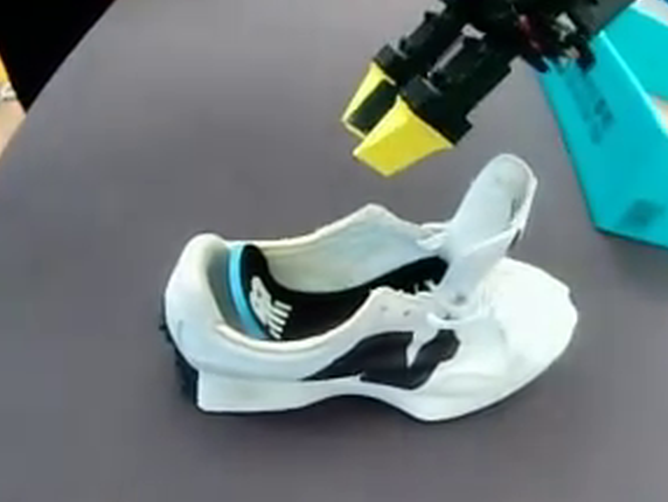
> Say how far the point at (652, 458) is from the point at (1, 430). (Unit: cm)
Approximately 52.0 cm.
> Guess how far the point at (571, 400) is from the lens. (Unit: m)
Around 0.347 m.
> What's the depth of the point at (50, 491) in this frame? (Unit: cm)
Approximately 26.5 cm.
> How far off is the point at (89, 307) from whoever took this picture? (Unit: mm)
The camera is 353 mm from the point at (89, 307).
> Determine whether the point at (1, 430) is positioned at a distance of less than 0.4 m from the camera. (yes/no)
yes
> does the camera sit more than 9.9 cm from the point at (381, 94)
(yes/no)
yes
